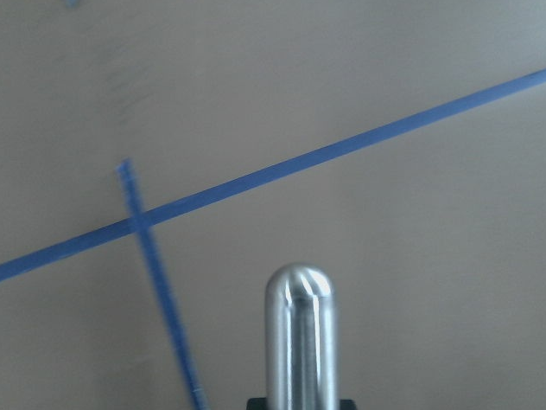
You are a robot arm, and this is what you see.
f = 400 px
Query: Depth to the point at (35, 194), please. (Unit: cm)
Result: 24.6 cm.
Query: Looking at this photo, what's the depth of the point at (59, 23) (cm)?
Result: 25.7 cm.
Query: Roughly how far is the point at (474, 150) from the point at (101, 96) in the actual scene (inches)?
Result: 10.2 in.
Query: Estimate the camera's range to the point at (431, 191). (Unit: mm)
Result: 281 mm.
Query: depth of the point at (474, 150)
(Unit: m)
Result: 0.288 m.
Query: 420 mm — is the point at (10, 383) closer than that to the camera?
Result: Yes.
